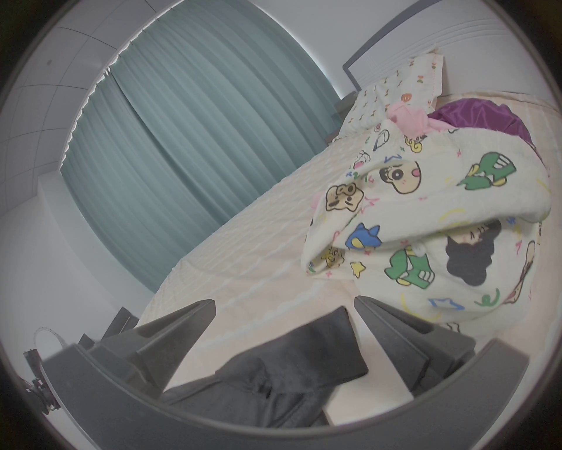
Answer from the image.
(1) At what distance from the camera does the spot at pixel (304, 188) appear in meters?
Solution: 0.547
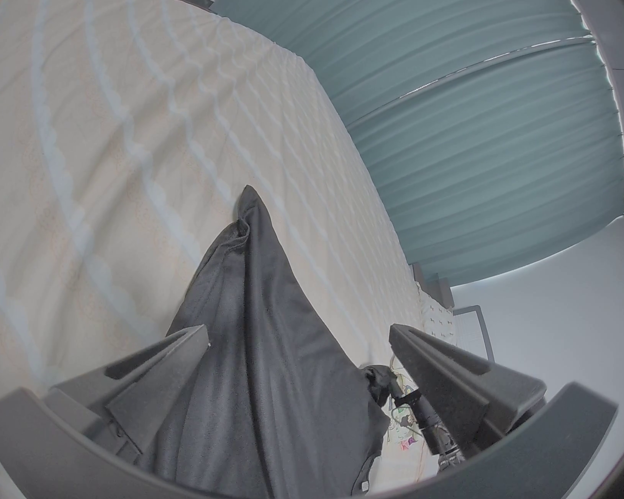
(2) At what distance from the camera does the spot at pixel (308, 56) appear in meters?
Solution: 1.030
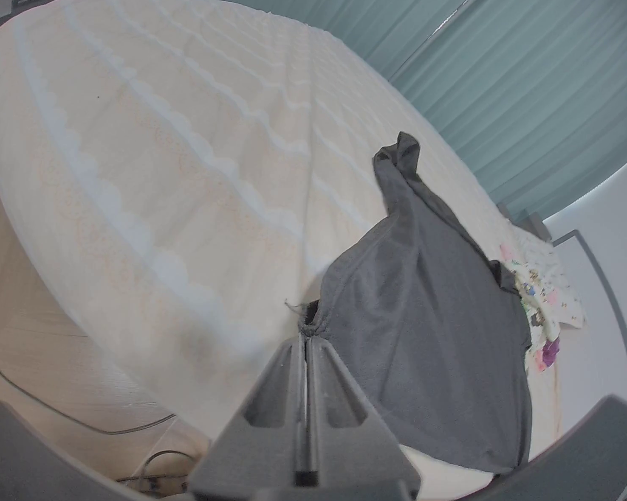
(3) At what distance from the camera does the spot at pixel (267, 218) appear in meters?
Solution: 0.152
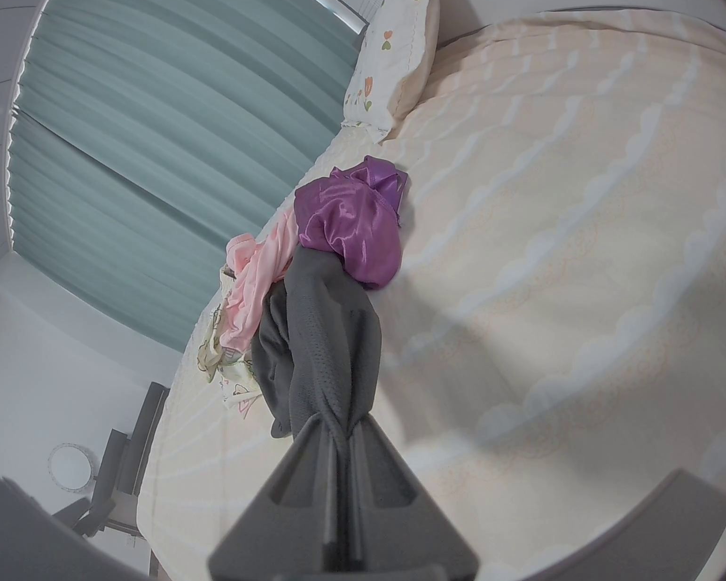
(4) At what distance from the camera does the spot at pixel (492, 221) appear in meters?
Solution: 0.181
